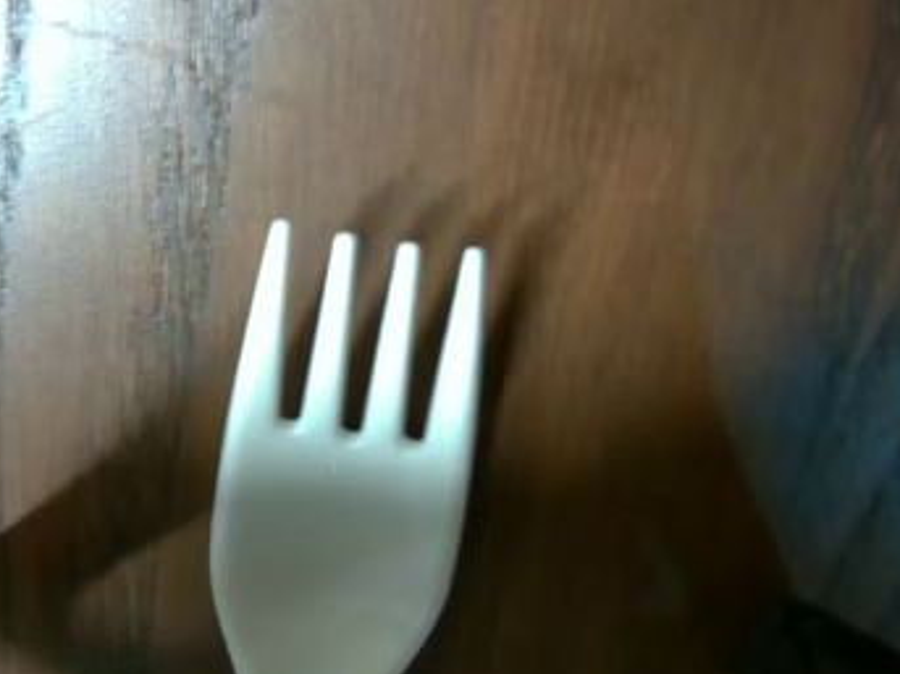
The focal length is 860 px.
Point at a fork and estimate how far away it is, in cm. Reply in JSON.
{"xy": [339, 502], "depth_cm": 8.8}
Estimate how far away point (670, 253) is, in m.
0.080
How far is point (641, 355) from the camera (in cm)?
8.4
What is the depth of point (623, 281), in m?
0.081
